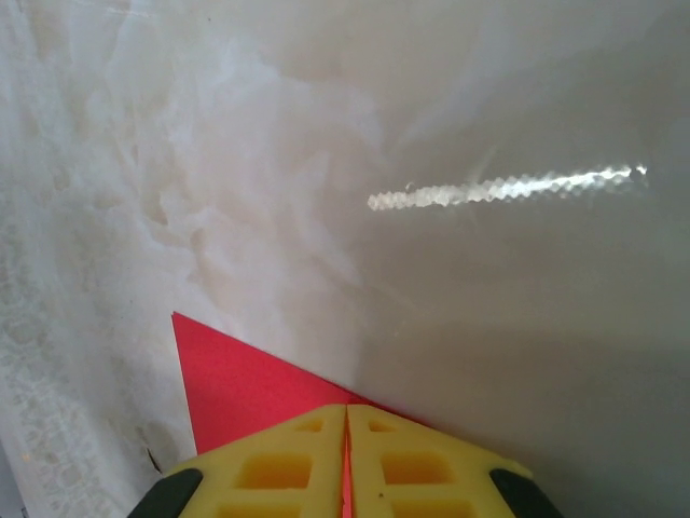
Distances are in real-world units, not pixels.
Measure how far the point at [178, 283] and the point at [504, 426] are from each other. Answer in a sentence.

Measured in 3D, the distance from the point at [178, 283] to the point at [504, 426] is 9.6cm.

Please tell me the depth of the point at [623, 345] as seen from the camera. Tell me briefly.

From the lens, the point at [623, 345] is about 5.5cm away.

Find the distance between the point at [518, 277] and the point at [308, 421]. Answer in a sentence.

Taking depth into account, the point at [518, 277] and the point at [308, 421] are 4.7cm apart.

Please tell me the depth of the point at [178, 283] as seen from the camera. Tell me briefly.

From the lens, the point at [178, 283] is about 12.4cm away.

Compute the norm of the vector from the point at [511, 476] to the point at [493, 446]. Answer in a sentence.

The distance of the point at [511, 476] from the point at [493, 446] is about 1.0cm.

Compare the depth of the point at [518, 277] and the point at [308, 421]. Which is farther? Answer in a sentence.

Of the two, the point at [518, 277] and the point at [308, 421], the farther is the point at [308, 421].

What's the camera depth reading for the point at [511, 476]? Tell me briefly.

The camera is separated from the point at [511, 476] by 6.1cm.

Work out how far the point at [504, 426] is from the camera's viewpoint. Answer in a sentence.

Along the camera's viewing axis, the point at [504, 426] is 6.9cm out.

